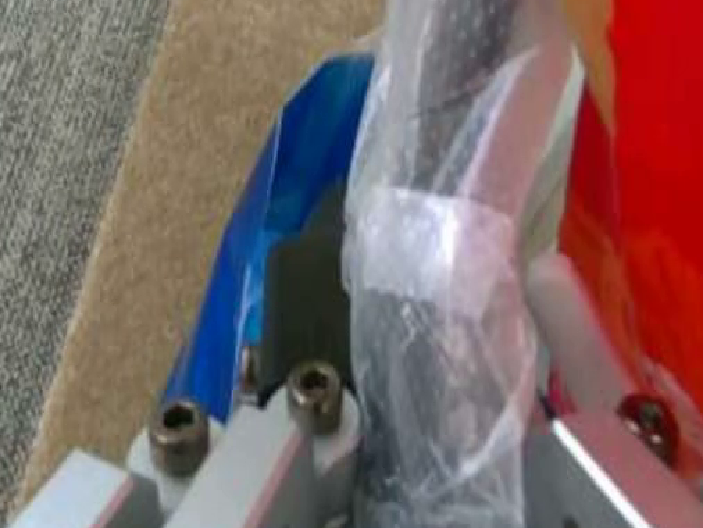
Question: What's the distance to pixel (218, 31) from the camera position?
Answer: Its depth is about 436 mm.

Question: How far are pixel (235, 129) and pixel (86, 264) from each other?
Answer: Best guess: 110 mm.

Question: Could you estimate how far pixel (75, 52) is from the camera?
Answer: I'd say 410 mm.

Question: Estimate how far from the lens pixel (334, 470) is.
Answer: Roughly 97 mm from the viewpoint.

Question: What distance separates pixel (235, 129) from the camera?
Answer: 423 mm or so.

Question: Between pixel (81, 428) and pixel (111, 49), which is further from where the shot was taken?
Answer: Pixel (111, 49) is more distant.

